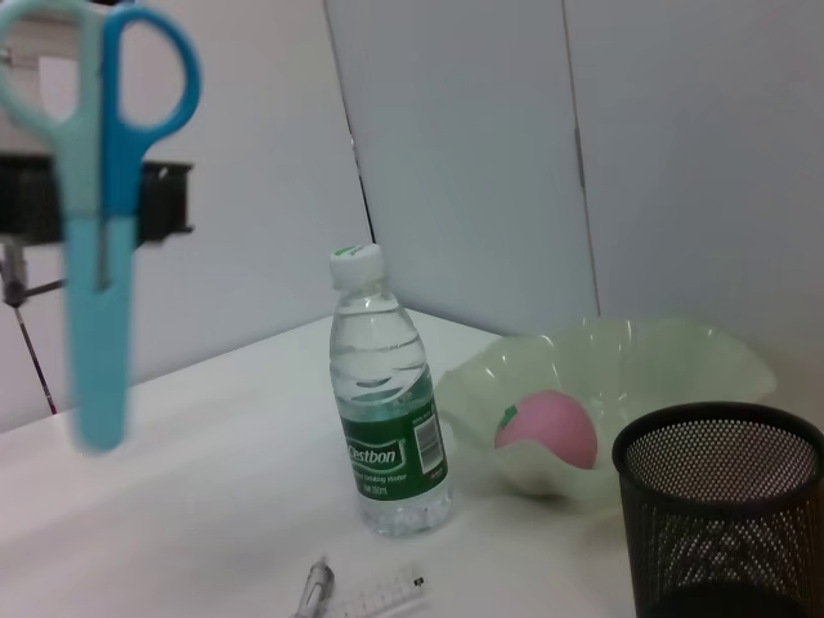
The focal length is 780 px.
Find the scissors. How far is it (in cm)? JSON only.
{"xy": [107, 219], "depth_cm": 32.6}
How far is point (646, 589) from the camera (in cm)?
32.3
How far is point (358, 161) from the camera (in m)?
0.96
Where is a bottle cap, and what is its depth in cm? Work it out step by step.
Position in the image: (355, 264)
Opposite edges: (331, 273), (382, 261)
Apparent size = sqrt((382 - 331)^2 + (273 - 261)^2) = 52 px
Actual size ≈ 3.0 cm
Depth = focal length * actual size / apparent size = 780 * 3.0 / 52 = 45.0 cm
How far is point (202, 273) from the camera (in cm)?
87.7
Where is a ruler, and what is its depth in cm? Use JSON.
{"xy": [402, 589], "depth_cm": 40.2}
